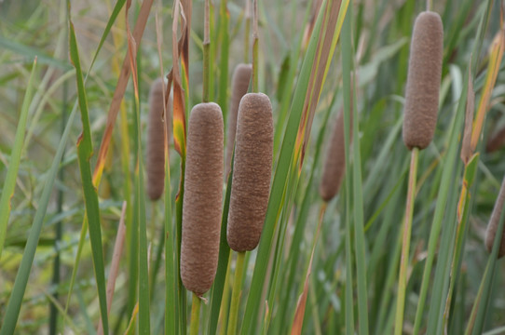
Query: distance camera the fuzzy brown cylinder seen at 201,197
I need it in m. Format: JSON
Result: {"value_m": 0.694}
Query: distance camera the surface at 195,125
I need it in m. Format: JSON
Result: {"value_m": 0.680}
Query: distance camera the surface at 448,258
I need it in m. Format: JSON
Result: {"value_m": 0.882}
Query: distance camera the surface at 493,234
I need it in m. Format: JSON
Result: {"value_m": 0.910}
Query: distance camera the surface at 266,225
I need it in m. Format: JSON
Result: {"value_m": 0.735}
